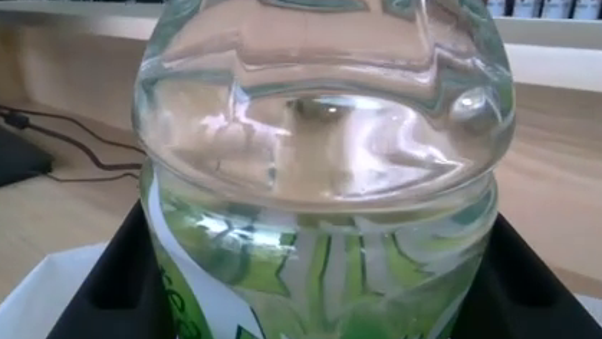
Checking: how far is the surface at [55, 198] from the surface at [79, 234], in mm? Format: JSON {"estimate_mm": 81}
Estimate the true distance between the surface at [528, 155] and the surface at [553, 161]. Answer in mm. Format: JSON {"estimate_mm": 15}
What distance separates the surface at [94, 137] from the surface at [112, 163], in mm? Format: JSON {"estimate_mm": 99}
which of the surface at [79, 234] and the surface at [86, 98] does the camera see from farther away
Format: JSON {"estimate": "surface at [86, 98]"}
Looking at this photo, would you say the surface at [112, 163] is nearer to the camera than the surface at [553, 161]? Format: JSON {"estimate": false}
